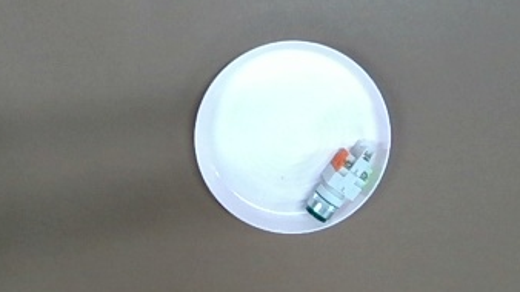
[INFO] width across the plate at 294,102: 187 mm.
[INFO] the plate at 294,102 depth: 571 mm.
